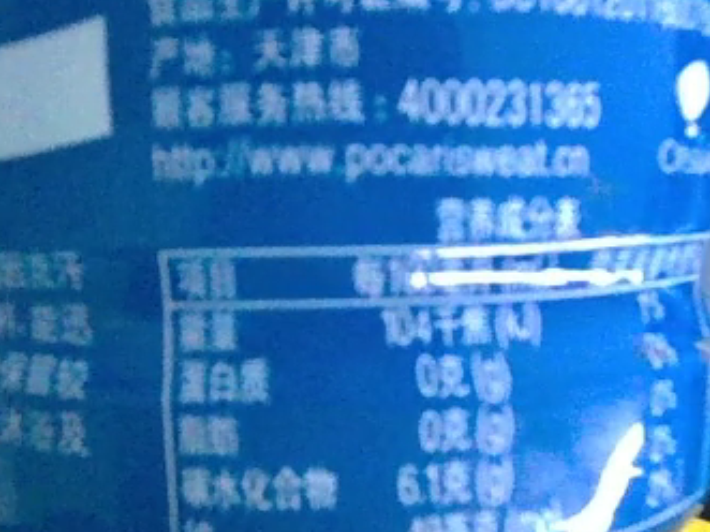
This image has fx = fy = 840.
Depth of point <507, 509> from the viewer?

about 5.6 centimeters

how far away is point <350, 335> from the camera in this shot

about 5.3 centimeters

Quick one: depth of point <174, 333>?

about 5.4 centimeters

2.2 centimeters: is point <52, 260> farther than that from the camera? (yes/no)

yes

